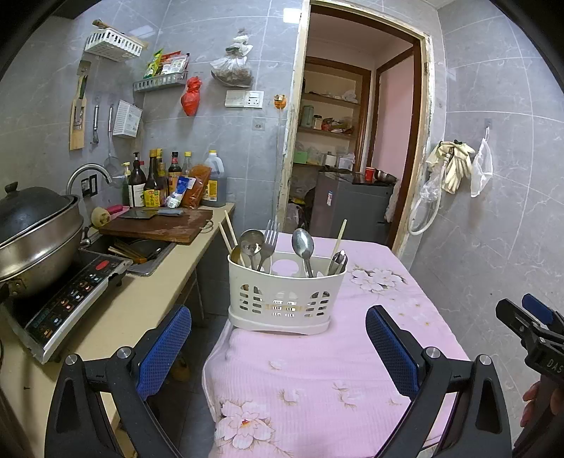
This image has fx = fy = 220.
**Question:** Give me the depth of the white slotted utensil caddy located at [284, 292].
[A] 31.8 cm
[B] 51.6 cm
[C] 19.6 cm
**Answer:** A

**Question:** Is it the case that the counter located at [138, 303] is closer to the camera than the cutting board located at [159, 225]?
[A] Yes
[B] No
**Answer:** A

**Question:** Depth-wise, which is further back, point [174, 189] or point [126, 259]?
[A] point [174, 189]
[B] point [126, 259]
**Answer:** A

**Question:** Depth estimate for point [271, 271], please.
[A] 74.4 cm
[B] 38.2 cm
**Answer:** B

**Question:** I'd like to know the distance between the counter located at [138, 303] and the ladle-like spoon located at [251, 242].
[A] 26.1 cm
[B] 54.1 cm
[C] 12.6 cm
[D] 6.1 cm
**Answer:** A

